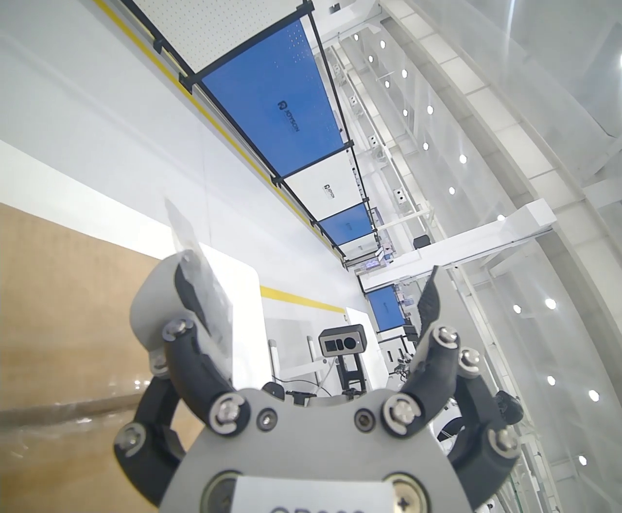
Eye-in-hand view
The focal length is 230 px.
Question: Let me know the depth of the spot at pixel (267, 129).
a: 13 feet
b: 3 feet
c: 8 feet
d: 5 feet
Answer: c: 8 feet

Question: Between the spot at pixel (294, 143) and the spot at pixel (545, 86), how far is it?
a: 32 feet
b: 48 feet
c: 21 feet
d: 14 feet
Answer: d: 14 feet

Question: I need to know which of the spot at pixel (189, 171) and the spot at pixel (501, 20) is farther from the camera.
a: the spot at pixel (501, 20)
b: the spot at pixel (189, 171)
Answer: a: the spot at pixel (501, 20)

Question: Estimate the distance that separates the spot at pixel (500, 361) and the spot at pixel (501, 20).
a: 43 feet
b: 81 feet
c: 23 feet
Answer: c: 23 feet

